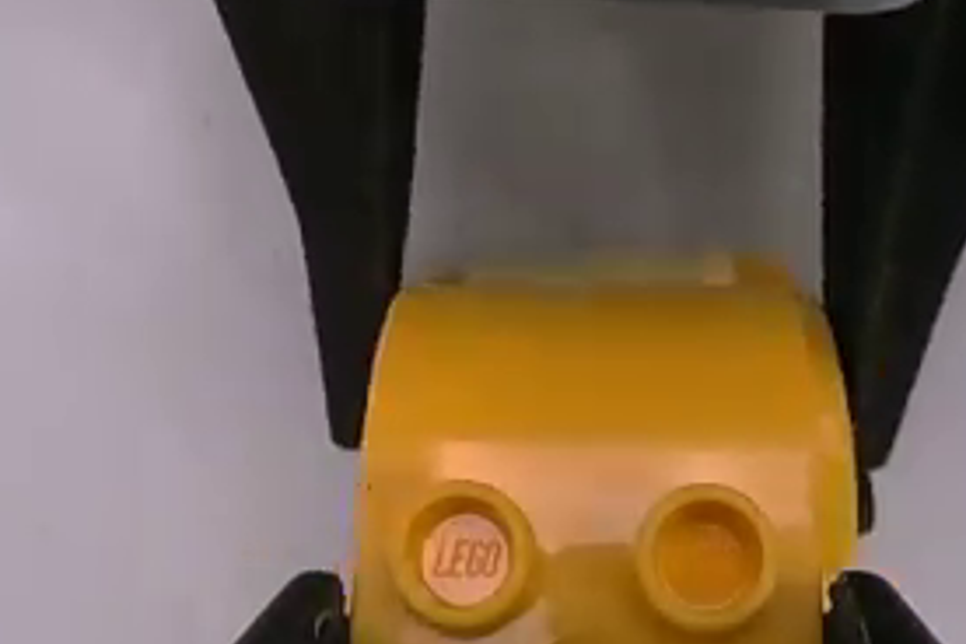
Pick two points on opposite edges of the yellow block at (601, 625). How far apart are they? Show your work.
Physical size ≈ 3.1 cm
Edges: (352, 614), (824, 635)
Apparent size = √((824 − 352)² + (635 − 614)²) = 472 px
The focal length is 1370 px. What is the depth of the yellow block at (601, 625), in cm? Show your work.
Depth = focal length × physical size ÷ apparent size = 1370 × 3.1 ÷ 472 = 9.0 cm
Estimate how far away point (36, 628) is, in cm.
18.2
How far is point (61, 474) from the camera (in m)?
0.189
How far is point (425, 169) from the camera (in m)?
0.205
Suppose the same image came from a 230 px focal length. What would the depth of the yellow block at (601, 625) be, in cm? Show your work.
Depth = focal length × physical size ÷ apparent size = 230 × 3.1 ÷ 472 = 1.5 cm
